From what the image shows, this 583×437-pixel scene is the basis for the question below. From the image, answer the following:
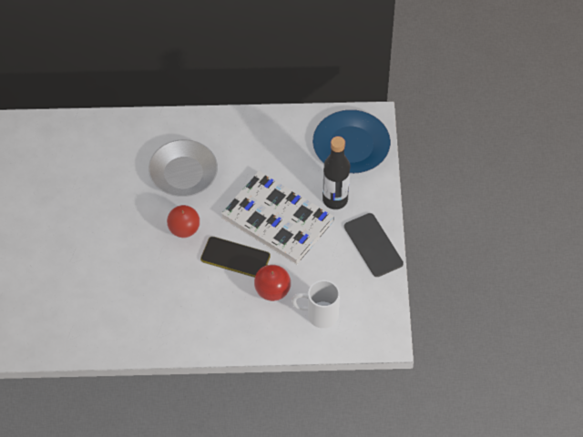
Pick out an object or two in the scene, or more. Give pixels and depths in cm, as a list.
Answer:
- bottle (336, 177): 451.2 cm
- plate (357, 136): 473.5 cm

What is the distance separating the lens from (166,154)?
4.692m

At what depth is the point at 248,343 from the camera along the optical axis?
4435 millimetres

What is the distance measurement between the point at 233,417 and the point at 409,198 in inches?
33.23

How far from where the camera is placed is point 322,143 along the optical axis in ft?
15.469

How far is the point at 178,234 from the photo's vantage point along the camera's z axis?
4.544 meters

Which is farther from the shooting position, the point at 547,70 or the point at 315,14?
the point at 547,70

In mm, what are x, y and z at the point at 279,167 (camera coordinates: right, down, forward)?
(-29, -119, 4689)

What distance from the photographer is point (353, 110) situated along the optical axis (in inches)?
187.40

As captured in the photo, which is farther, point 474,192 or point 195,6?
point 474,192

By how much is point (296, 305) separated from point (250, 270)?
0.496ft

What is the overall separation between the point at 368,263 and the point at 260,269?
0.255m

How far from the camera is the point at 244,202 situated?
461.0cm

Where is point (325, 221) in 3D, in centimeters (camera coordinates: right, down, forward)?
(7.8, 0.7, 458.3)

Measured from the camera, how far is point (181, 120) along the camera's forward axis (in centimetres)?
476.0

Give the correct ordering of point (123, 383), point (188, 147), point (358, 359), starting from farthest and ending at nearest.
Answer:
point (123, 383)
point (188, 147)
point (358, 359)

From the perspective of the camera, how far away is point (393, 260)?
4.544 m

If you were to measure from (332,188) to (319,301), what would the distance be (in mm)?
266
